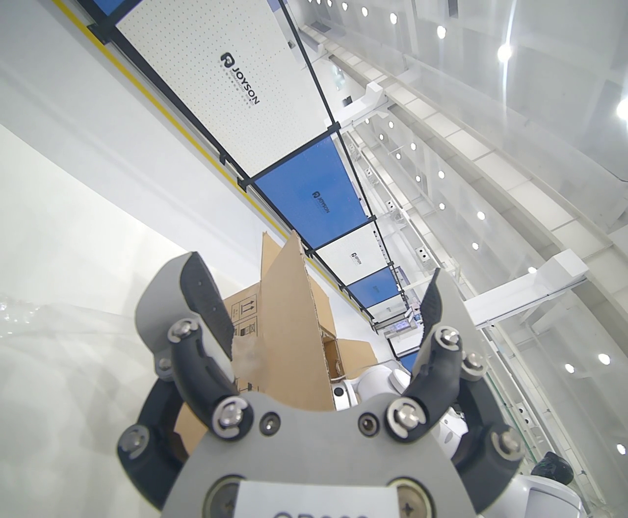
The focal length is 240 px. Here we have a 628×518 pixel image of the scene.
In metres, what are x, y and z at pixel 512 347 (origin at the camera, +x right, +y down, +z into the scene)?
(6.239, 2.843, 7.260)

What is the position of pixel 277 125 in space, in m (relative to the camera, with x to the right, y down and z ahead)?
(-0.374, -1.216, 2.091)

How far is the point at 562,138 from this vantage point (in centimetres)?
465.8

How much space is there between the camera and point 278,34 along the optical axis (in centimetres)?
160.3

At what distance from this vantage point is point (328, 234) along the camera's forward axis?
335.8 centimetres

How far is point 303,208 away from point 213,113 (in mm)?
1353

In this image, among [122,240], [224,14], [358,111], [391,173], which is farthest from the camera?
[391,173]

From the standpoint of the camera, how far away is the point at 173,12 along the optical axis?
1.383 metres

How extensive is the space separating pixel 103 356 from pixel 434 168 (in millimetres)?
9676

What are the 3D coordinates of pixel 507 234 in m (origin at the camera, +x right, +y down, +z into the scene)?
(5.570, -0.748, 6.762)

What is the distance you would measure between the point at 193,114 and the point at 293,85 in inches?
34.01

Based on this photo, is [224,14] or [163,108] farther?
[163,108]

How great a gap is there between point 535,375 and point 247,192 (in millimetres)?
9799

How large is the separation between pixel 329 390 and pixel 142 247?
391 millimetres

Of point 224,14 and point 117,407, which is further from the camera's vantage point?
point 224,14

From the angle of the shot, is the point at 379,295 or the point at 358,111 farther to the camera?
the point at 358,111

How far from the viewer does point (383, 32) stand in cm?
757.6

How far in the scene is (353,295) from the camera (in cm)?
488.7

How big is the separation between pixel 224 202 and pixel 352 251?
227.5cm

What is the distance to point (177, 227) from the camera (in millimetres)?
1328

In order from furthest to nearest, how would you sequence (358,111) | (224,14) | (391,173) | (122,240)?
(391,173), (358,111), (224,14), (122,240)

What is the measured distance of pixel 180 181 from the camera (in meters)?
1.537

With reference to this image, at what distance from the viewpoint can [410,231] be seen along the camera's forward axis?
8.591m
